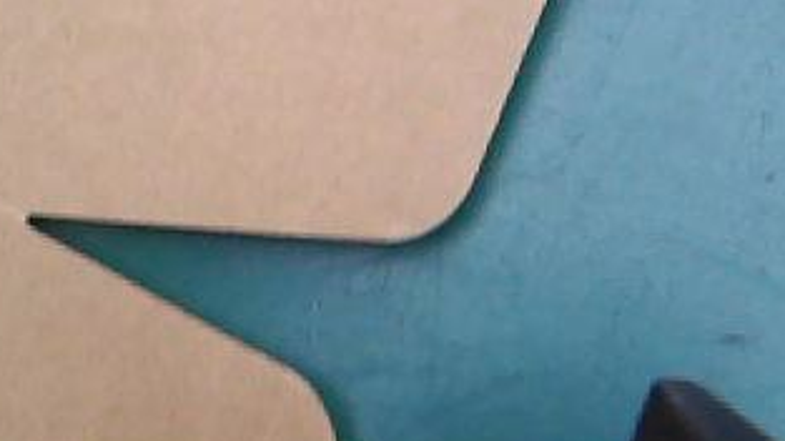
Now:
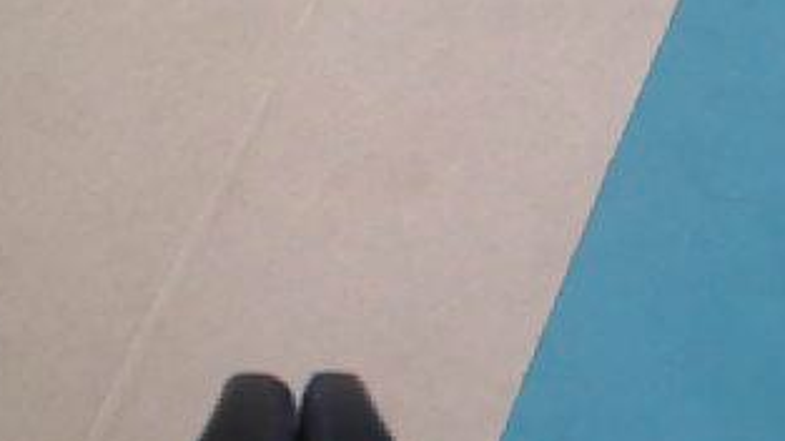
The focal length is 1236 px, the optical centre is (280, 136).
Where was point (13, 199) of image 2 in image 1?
[426, 198]
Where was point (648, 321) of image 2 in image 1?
out of view
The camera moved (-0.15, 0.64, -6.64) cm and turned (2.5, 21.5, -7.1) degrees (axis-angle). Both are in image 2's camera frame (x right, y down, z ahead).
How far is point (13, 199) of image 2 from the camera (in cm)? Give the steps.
Same point in image 1: (426, 198)
Lens distortion: small
With the camera's turn undone = (426, 198) rotated by (-2.5, -21.5, 7.1) degrees = (-58, 244)
Parallax in x = -58 − 13 = -71 px
Pixels from centre = -58 − 280 = -338 px
Depth = (focal length × move right − pixels from centre × move ahead) ÷ parallax = (1236 × (-0.15) − (-338) × (-6.64)) ÷ (-71) = (-185.4 − 2244.32) ÷ (-71) = -2429.72 ÷ (-71) = 34.2 cm
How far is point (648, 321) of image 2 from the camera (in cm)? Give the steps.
Same point in image 1: out of view, so can't triangulate
Depth by eye ≈ 35.8 cm
